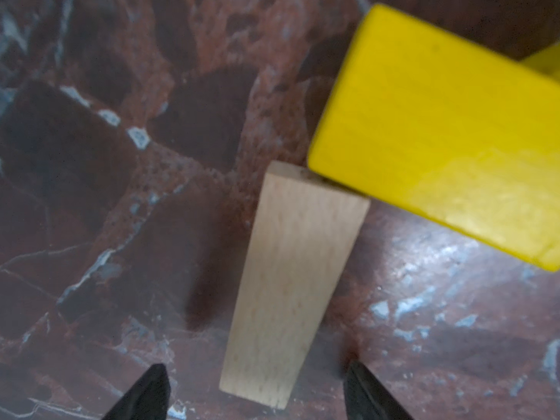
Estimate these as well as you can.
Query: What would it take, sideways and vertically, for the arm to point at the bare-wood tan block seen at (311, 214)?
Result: right 1.2 cm, up 6.4 cm
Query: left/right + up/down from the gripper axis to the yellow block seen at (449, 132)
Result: right 3.6 cm, up 8.1 cm
